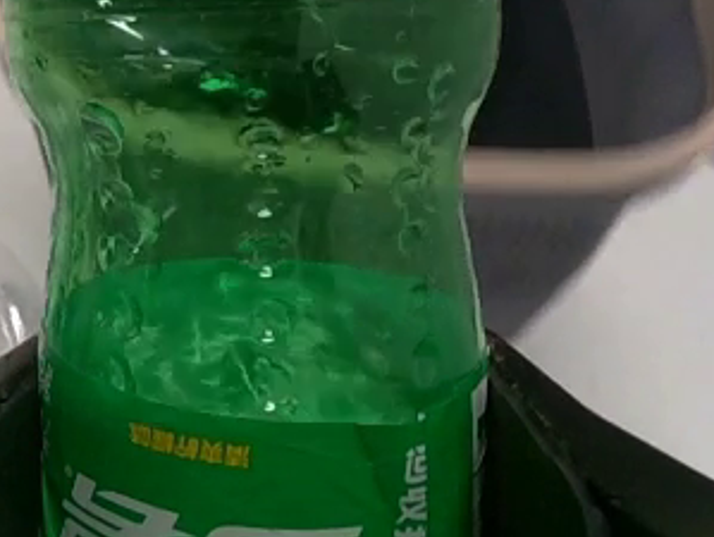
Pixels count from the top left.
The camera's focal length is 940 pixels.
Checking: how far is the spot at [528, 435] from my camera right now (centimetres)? Close to 11 centimetres.
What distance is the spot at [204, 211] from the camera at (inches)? About 4 inches from the camera.
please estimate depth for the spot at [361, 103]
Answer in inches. The spot at [361, 103] sits about 4 inches away.
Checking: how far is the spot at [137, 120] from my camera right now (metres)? Maybe 0.10 metres.
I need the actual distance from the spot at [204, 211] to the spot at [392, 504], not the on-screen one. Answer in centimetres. I'd say 4 centimetres.
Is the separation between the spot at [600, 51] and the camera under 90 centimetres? yes
